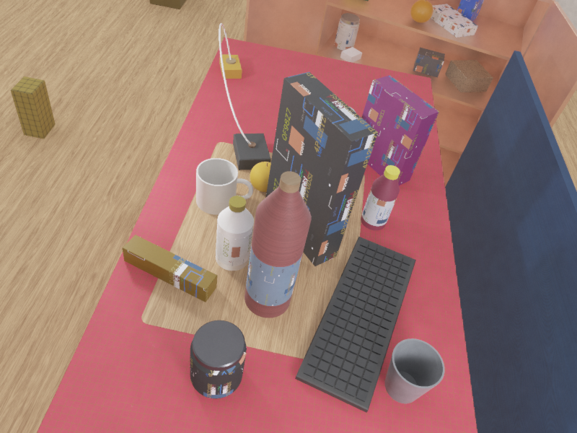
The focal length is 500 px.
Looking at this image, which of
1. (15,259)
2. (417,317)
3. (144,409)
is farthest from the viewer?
(15,259)

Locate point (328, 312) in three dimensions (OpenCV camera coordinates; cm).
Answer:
(7.5, 17.9, 93.7)

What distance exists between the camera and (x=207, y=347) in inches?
29.54

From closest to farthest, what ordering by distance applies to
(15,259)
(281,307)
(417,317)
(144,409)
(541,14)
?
(144,409), (281,307), (417,317), (541,14), (15,259)

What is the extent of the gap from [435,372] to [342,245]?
0.341m

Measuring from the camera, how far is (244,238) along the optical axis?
36.47 inches

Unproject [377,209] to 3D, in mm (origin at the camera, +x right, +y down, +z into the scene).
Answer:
(191, -15, 1072)

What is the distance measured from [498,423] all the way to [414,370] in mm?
489

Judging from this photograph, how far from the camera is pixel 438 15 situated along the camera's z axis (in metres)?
1.903

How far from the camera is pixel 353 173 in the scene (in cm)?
86.0

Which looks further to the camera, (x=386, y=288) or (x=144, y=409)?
(x=386, y=288)

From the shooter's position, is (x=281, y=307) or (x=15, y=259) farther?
(x=15, y=259)

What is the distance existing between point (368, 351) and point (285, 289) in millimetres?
187

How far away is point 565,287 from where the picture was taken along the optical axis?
103.3cm

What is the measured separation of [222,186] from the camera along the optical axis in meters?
1.026

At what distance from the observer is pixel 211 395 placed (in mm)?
794

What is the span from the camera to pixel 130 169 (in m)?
2.415

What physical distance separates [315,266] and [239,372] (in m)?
0.314

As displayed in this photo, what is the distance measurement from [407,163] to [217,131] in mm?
482

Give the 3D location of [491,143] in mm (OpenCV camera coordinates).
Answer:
(639, -230, 1575)

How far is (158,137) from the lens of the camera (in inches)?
102.54

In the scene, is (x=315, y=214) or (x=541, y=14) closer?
(x=315, y=214)

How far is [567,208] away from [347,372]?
2.031 feet
